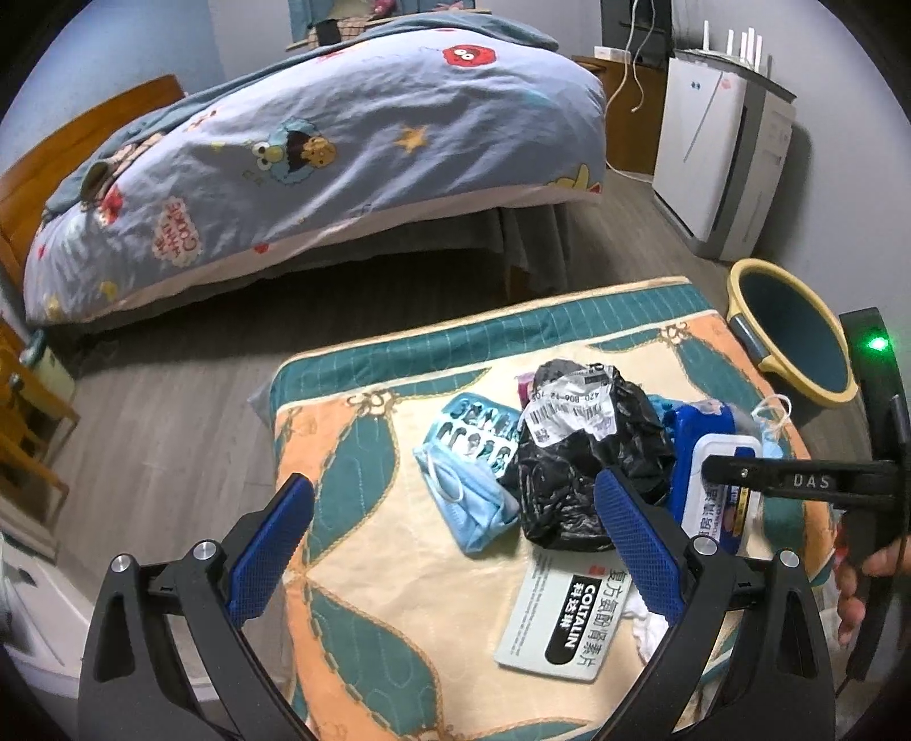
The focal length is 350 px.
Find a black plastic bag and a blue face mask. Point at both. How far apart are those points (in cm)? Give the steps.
Black plastic bag: pixel (552, 477), depth ≈ 19.8 cm
Blue face mask: pixel (476, 508), depth ≈ 22.0 cm
Gap across the image ≈ 5.1 cm
Depth gap = 22.0 − 19.8 = 2.2 cm
Straight-line distance = √(gap across the image² + depth gap²) = √(5.1² + 2.2²) = 5.6 cm
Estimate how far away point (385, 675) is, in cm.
17.5
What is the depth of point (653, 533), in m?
0.072
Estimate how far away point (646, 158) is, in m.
1.090
